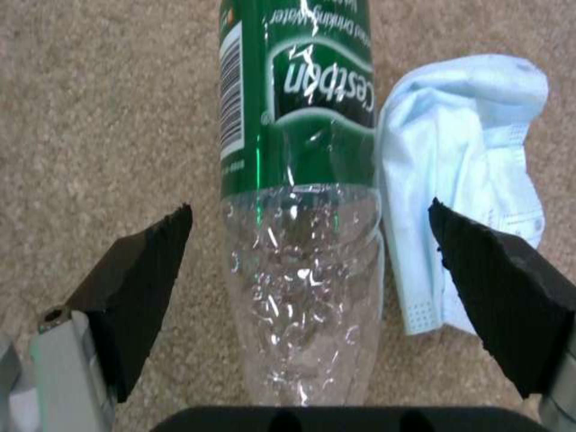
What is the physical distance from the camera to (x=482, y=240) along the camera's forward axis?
0.094 m

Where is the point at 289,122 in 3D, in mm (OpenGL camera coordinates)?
(1, 22, -92)

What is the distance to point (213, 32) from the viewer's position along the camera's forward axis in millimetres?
163

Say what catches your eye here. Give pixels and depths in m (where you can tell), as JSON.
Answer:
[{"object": "bottle", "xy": [300, 198], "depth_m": 0.092}, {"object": "mask", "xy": [456, 173]}]

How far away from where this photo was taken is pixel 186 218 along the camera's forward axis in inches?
4.75

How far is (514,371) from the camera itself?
8.1 cm

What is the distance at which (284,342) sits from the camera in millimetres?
96

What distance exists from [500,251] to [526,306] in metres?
0.014

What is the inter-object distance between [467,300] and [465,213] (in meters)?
0.047

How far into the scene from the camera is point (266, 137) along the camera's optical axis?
3.66 inches

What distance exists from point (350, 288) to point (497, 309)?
44 mm

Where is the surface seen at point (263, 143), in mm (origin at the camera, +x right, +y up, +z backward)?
(-7, 17, -93)

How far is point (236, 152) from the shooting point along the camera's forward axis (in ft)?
0.320

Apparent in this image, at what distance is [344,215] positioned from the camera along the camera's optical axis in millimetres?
95

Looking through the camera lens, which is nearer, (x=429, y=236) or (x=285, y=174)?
(x=285, y=174)

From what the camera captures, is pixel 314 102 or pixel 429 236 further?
pixel 429 236

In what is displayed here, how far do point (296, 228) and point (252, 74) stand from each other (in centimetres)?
4.0
